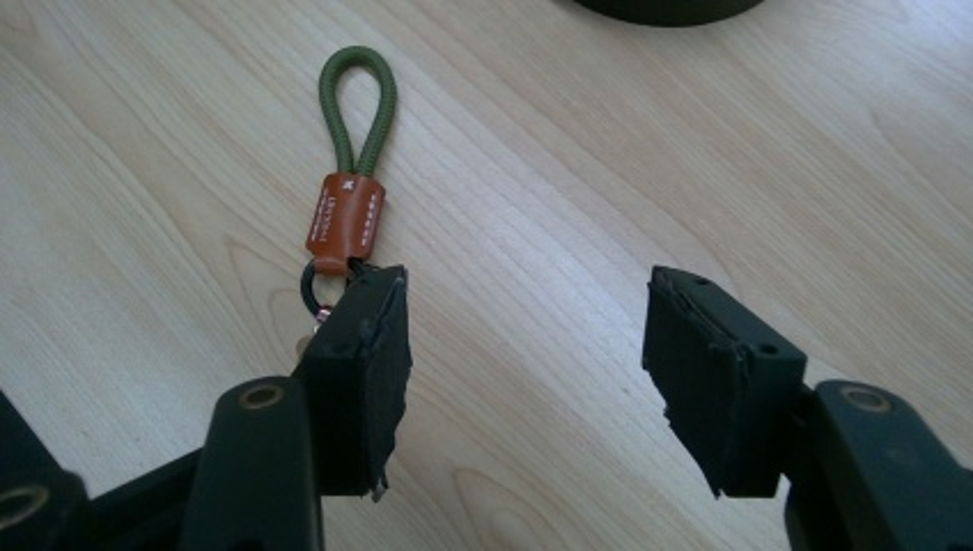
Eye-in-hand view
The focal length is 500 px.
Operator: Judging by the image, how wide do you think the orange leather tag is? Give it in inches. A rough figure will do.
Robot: 1
